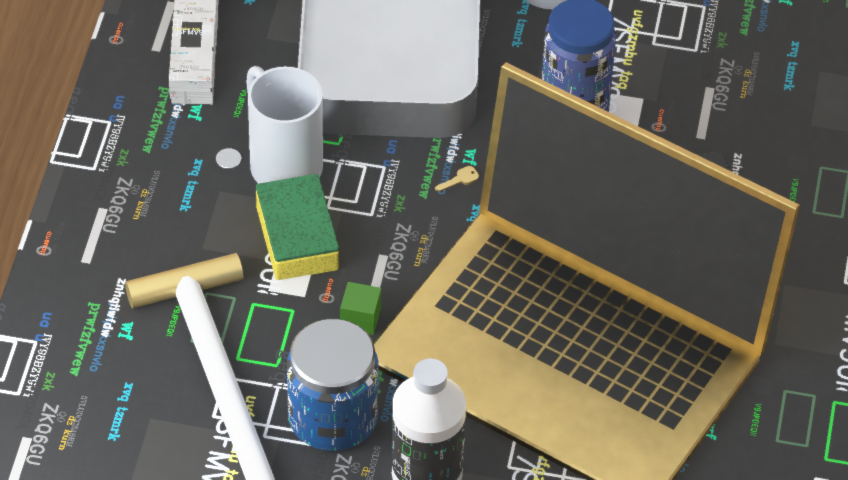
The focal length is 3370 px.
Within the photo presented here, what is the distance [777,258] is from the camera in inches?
121.99

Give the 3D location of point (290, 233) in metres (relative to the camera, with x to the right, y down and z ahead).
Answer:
(-0.128, -0.006, 3.234)

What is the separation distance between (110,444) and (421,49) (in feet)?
1.870

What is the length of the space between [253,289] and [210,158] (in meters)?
0.170

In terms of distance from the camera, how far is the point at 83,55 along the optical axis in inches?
169.08

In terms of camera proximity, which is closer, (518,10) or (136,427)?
(136,427)

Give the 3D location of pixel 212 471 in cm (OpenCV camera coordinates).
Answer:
(-19.5, 21.3, 310.3)

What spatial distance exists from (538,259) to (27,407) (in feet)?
1.676

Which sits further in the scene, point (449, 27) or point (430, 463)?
point (449, 27)

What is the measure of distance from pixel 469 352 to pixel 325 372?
187 mm

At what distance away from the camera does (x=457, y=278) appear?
10.603 ft

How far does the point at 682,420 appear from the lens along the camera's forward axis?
313.4 cm

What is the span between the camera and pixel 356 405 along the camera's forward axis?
306.7 cm

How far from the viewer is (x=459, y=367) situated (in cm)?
316.7

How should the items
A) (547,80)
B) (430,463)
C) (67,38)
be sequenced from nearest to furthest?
(430,463), (547,80), (67,38)

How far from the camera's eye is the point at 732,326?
3181 millimetres

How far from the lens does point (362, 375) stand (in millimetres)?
3047

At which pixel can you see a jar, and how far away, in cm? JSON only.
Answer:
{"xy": [581, 50], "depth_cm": 324.2}
